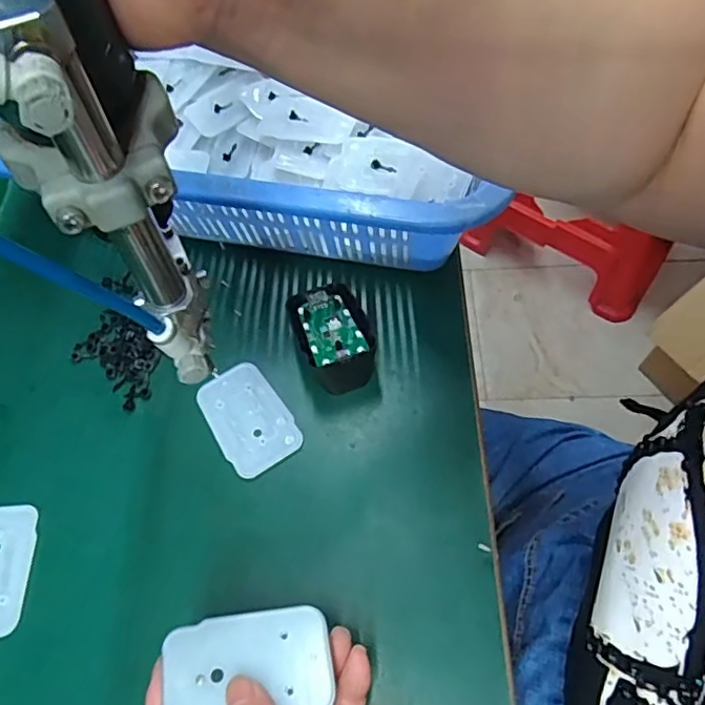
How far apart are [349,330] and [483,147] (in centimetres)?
16.7

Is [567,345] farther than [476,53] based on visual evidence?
Yes

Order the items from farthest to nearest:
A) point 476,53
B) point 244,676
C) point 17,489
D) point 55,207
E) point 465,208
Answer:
point 17,489 > point 465,208 > point 244,676 > point 476,53 > point 55,207

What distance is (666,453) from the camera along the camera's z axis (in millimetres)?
256

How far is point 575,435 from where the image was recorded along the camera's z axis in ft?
1.799

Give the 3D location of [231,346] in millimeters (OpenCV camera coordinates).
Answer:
(-80, -4, 403)

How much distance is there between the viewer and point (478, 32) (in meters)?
0.182

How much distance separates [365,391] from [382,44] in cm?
24.1

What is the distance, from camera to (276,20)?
16.2 cm

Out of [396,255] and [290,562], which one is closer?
[290,562]

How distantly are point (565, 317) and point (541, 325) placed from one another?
0.052 metres

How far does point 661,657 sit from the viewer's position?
234 millimetres

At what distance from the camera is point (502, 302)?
49.01 inches

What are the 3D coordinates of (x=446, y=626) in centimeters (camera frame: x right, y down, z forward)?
(4.9, 14.4, 32.6)

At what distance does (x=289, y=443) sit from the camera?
0.371 meters

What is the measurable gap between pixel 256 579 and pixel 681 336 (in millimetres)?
711

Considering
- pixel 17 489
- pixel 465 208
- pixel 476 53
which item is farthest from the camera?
pixel 17 489

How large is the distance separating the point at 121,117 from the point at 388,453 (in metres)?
0.258

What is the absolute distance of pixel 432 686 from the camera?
0.314m

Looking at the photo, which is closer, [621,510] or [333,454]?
[621,510]

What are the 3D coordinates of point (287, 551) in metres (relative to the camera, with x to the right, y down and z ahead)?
(-0.037, 0.112, 0.347)

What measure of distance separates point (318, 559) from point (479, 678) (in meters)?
0.100

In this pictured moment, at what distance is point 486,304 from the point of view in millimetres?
1246
